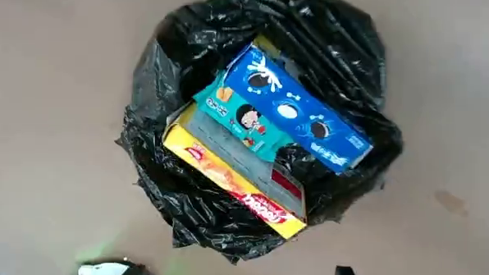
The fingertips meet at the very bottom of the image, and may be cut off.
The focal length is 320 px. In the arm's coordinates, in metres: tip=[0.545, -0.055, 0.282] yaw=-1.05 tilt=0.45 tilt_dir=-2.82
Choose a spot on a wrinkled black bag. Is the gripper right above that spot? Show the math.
Wrinkled black bag: at (326, 35)
Where the gripper would land: (274, 103)
Error right in the picture ≈ 0.051 m
Error up in the picture ≈ 0.065 m
Picture right, in the arm's axes = (cos(yaw), sin(yaw)) = (cos(-1.05), sin(-1.05)) = (0.498, -0.867)
Picture up, in the arm's axes = (-sin(yaw), cos(yaw)) = (0.867, 0.498)
Move = error right × picture right + error up × picture up = 0.051 × (0.498, -0.867) + 0.065 × (0.867, 0.498) = (0.082, -0.012) m
Target = tip + move = (0.545, -0.055) + (0.082, -0.012) = (0.627, -0.067) m
Distance to move = √(0.082² + (-0.012)²) = 0.083 m
Lined up (within 0.02 m)? 0.083 ≥ 0.02, so no
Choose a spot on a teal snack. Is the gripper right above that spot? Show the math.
Teal snack: at (217, 99)
Where the gripper would land: (274, 103)
Error right in the picture ≈ -0.069 m
Error up in the picture ≈ -0.008 m
Picture right, in the arm's axes = (cos(yaw), sin(yaw)) = (cos(-1.05), sin(-1.05)) = (0.498, -0.867)
Picture up, in the arm's axes = (-sin(yaw), cos(yaw)) = (0.867, 0.498)
Move = error right × picture right + error up × picture up = -0.069 × (0.498, -0.867) + (-0.008) × (0.867, 0.498) = (-0.041, 0.056) m
Target = tip + move = (0.545, -0.055) + (-0.041, 0.056) = (0.504, 0.001) m
Distance to move = √((-0.041)² + 0.056²) = 0.069 m
Lined up (within 0.02 m)? 0.069 ≥ 0.02, so no
